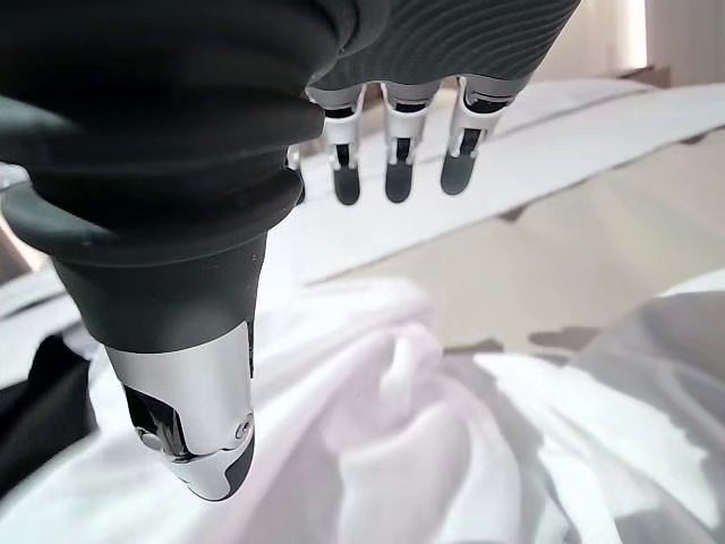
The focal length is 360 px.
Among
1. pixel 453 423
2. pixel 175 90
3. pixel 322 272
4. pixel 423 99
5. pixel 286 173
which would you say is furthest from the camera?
pixel 322 272

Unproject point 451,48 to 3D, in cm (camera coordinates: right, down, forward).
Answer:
(2.6, -5.8, 8.6)

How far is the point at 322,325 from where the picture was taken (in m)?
0.308

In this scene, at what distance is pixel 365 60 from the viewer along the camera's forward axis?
87 millimetres

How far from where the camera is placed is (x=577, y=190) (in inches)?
16.73

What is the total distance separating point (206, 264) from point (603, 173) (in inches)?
21.16

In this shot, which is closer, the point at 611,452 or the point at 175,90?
the point at 175,90

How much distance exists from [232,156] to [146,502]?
22.5 cm

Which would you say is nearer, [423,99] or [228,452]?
[228,452]

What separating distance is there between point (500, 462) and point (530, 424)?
0.027 m

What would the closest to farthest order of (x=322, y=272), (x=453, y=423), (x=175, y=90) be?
1. (x=175, y=90)
2. (x=453, y=423)
3. (x=322, y=272)

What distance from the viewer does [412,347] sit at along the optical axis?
25.2cm

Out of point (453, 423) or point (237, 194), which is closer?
point (237, 194)

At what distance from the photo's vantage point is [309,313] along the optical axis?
1.093 feet

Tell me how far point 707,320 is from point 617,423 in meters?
0.093

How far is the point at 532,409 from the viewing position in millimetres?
181

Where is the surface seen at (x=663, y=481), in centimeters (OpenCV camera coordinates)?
(12.4, 7.5, 13.7)

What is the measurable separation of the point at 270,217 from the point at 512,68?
0.269 ft

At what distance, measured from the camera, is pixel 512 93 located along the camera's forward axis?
115 millimetres

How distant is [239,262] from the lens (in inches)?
2.54

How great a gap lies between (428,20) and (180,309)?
0.079m

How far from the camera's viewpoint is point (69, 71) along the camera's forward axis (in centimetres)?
3.9

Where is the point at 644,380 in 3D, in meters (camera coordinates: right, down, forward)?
(0.148, 0.045, 0.177)
